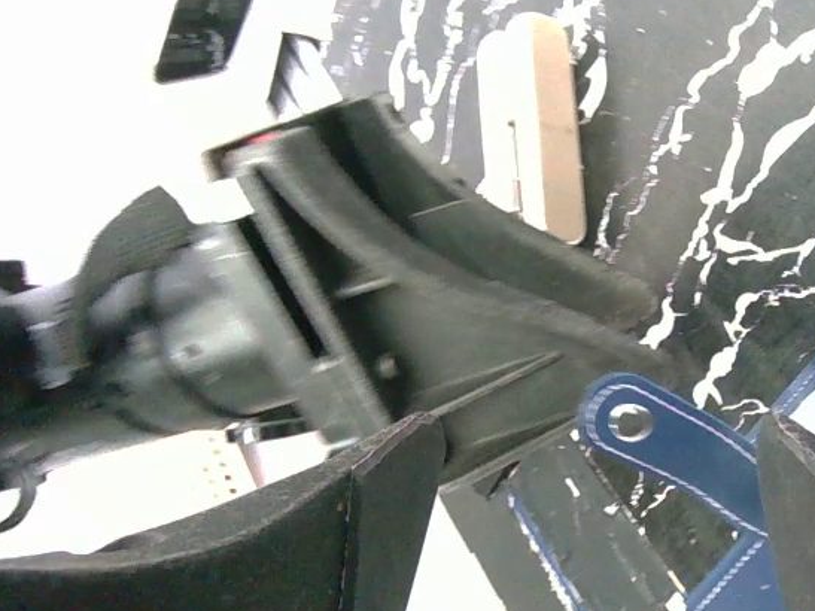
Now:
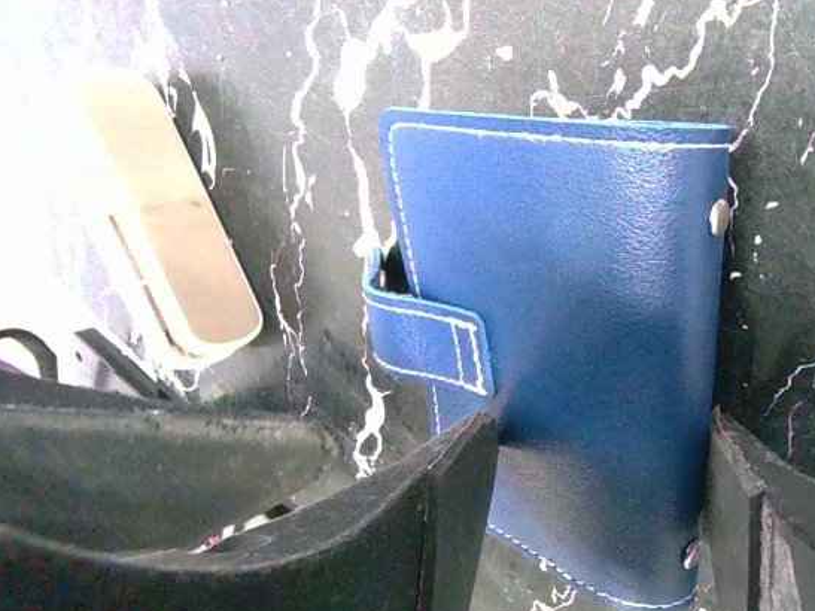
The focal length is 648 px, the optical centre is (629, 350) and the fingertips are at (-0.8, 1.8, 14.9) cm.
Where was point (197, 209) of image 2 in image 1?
[569, 136]
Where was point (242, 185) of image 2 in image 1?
[613, 127]
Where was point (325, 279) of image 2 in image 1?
[660, 215]
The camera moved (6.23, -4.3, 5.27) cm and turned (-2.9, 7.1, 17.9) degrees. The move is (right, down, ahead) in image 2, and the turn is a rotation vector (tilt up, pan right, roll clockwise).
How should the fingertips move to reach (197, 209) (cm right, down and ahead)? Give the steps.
In image 1: (569, 136)
Lens distortion: small
With the camera's turn undone = (569, 136) rotated by (2.9, -7.1, -17.9) degrees = (415, 136)
Shift in x = 415 - 197 = 218 px
Pixels from centre = 415 - 629 = -214 px
Depth = (focal length * move right - pixels from centre * move ahead) / shift = (648 * 6.23 - (-214) * 5.27) / 218 = (4037.04 - (-1127.78)) / 218 = 5164.82 / 218 = 23.7 cm
Right of the camera: about -16.0 cm
Down from the camera: about -5.2 cm
Offset = (right, down, depth) - fingertips = (-16.0, -5.2, 23.7) - (-0.8, 1.8, 14.9) = (-15.2, -7.0, 8.8) cm
Would the fingertips close on that exact spot? no
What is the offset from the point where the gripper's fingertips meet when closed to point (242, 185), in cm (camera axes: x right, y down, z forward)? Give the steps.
In image 1: (613, 127)
Lens distortion: small
With the camera's turn undone = (613, 127) rotated by (2.9, -7.1, -17.9) degrees = (456, 115)
Shift in x = 456 - 242 = 214 px
Pixels from centre = 456 - 629 = -173 px
Depth = (focal length * move right - pixels from centre * move ahead) / shift = (648 * 6.23 - (-173) * 5.27) / 214 = (4037.04 - (-911.71)) / 214 = 4948.75 / 214 = 23.1 cm
Right of the camera: about -14.0 cm
Down from the camera: about -6.0 cm
Offset = (right, down, depth) - fingertips = (-14.0, -6.0, 23.1) - (-0.8, 1.8, 14.9) = (-13.2, -7.8, 8.2) cm
Would the fingertips close on that exact spot? no
